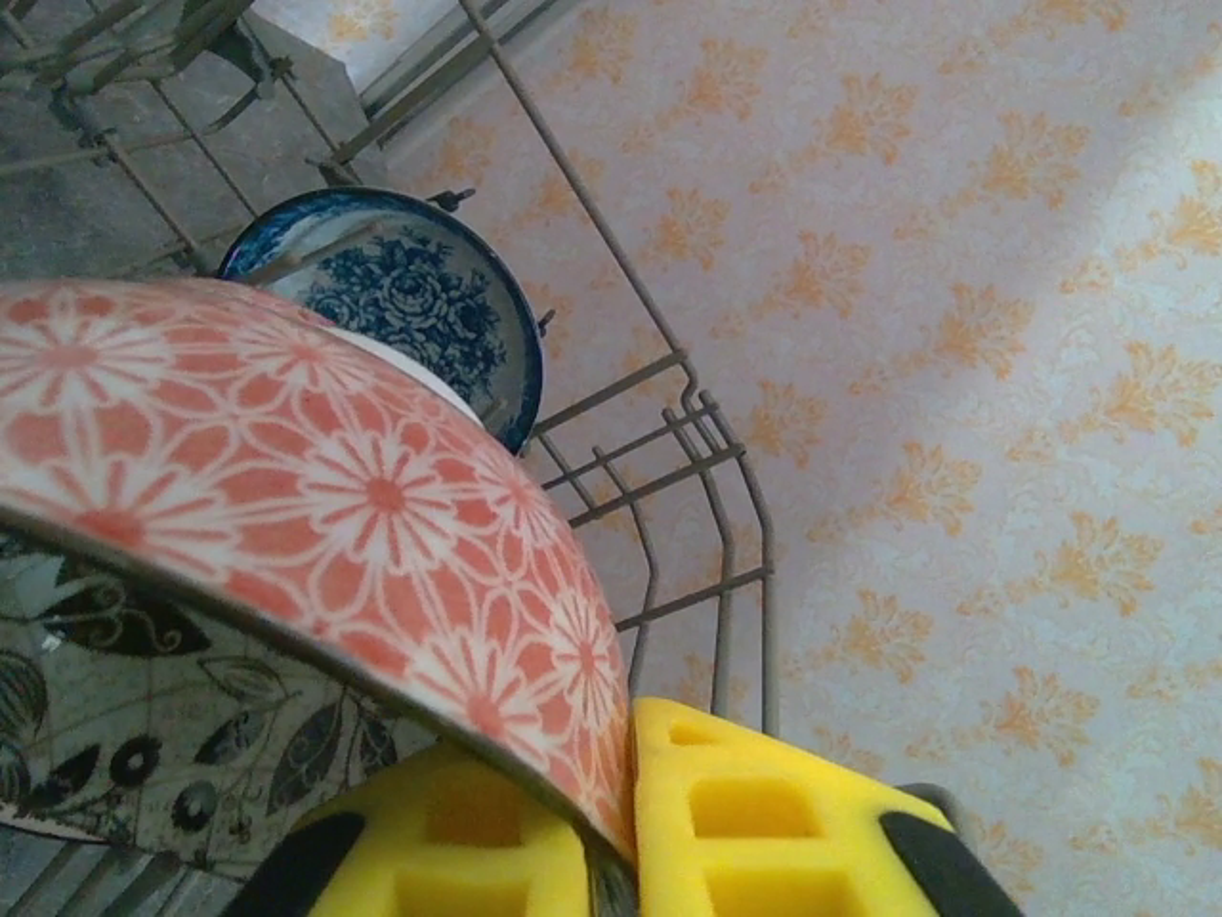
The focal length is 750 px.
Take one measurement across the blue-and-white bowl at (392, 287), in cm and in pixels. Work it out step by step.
Actual size ≈ 10.0 cm
Opposite edges: (273, 206), (544, 368)
Size in the image = √((544 - 273)² + (368 - 206)²) = 316 px
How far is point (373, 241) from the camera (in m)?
0.28
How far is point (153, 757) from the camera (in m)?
0.14
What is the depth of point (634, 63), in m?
0.50
